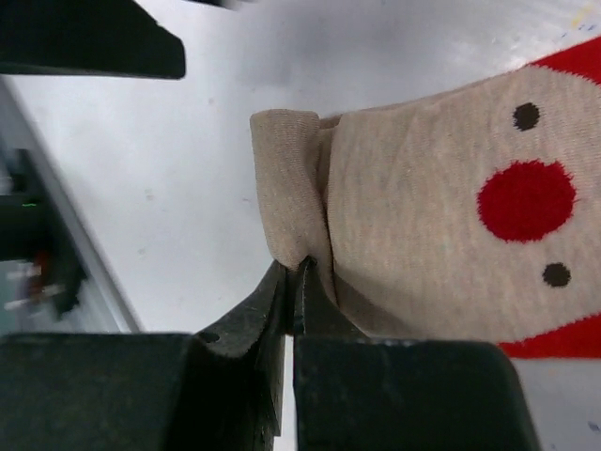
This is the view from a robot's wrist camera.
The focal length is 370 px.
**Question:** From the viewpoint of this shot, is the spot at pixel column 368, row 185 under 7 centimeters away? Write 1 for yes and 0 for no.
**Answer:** 0

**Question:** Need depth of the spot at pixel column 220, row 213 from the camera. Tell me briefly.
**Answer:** Around 20.0 centimeters.

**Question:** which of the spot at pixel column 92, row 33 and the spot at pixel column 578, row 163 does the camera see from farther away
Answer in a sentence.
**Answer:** The spot at pixel column 92, row 33 is further.

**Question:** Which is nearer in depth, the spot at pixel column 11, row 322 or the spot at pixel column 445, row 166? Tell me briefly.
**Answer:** The spot at pixel column 445, row 166.

